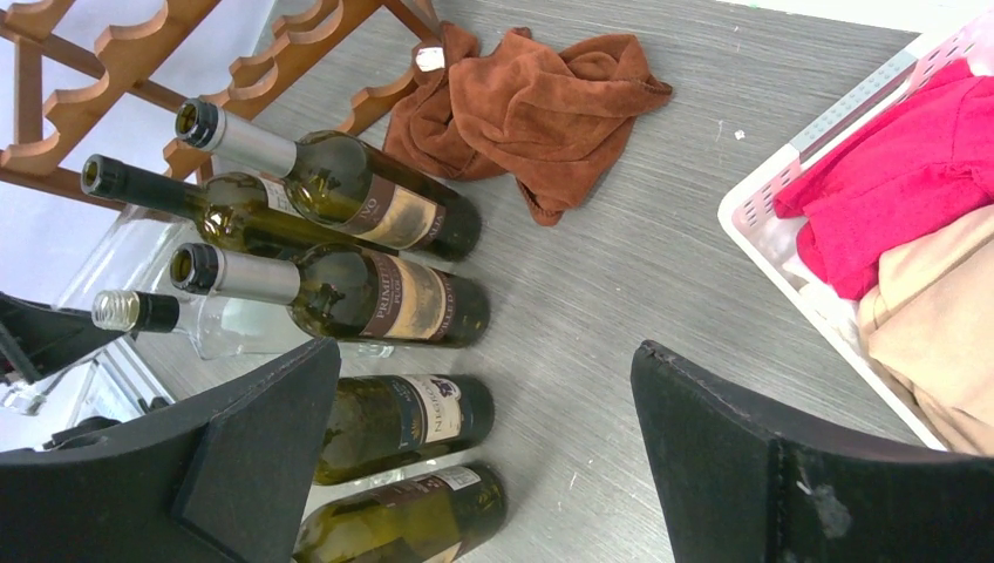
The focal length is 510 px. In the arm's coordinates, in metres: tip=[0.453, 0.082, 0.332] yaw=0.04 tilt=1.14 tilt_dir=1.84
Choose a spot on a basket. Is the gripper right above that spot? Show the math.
Basket: pixel (764, 233)
Going straight down, the gripper lands at: (654, 378)
Offset right in the image: about 0.093 m
Offset up in the image: about 0.107 m
Image right, in the arm's axes = (cos(yaw), sin(yaw)) = (cos(0.04), sin(0.04)) = (0.999, 0.040)
Image up, in the arm's axes = (-sin(yaw), cos(yaw)) = (-0.040, 0.999)
Move = offset right * image right + offset up * image up = 0.093 * (0.999, 0.040) + 0.107 * (-0.040, 0.999) = (0.089, 0.111) m
Target = tip + move = (0.453, 0.082) + (0.089, 0.111) = (0.542, 0.193) m
Distance to move = sqrt(0.089^2 + 0.111^2) = 0.142 m
Lined up (within 0.02 m)? 0.142 >= 0.02, so no
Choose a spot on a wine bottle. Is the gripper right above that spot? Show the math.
Wine bottle: pixel (356, 293)
Going straight down, the gripper lands at: (654, 378)
Offset right in the image: about -0.170 m
Offset up in the image: about 0.057 m
Image right, in the arm's axes = (cos(yaw), sin(yaw)) = (cos(0.04), sin(0.04)) = (0.999, 0.040)
Image up, in the arm's axes = (-sin(yaw), cos(yaw)) = (-0.040, 0.999)
Move = offset right * image right + offset up * image up = -0.170 * (0.999, 0.040) + 0.057 * (-0.040, 0.999) = (-0.172, 0.050) m
Target = tip + move = (0.453, 0.082) + (-0.172, 0.050) = (0.281, 0.132) m
Distance to move = sqrt((-0.172)^2 + 0.050^2) = 0.179 m
Lined up (within 0.02 m)? 0.179 >= 0.02, so no
